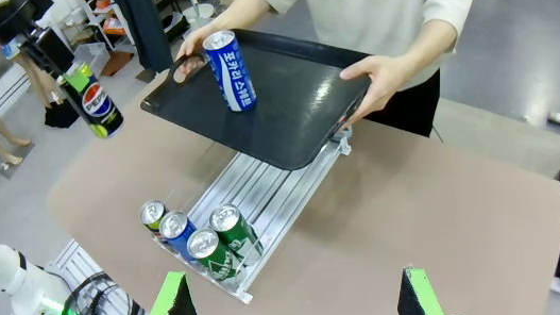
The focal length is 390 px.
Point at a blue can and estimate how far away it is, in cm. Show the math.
Location: (224, 56)
Opposite edges: (215, 77), (245, 66)
Apparent size = sqrt((245 - 215)^2 + (77 - 66)^2) = 32 px
Physical size ≈ 5.2 cm
Depth = focal length * physical size / apparent size = 390 * 5.2 / 32 = 63.4 cm
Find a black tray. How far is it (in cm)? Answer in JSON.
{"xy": [305, 101], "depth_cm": 62.7}
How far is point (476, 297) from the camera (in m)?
0.552
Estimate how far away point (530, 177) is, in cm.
66.7
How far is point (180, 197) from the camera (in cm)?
82.1
